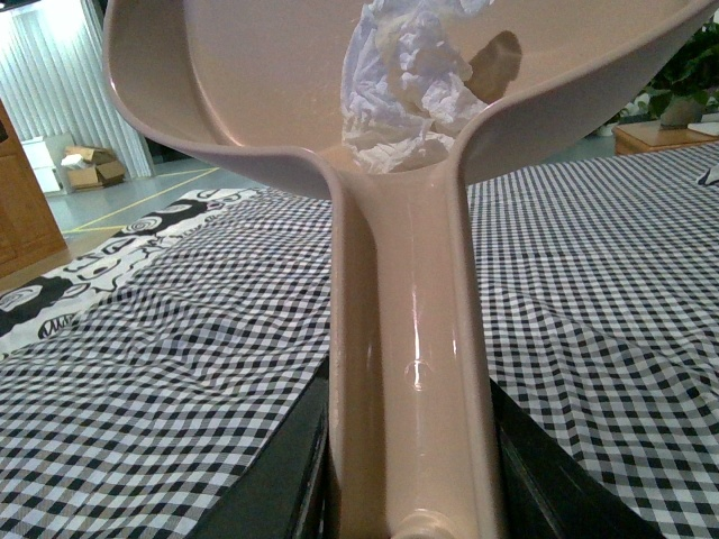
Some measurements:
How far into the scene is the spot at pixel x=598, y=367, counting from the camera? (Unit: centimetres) Approximately 50.7 cm.
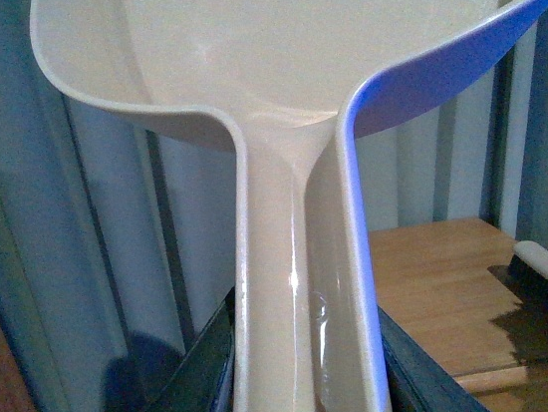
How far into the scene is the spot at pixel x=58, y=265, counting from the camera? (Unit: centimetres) Approximately 72.3 cm.
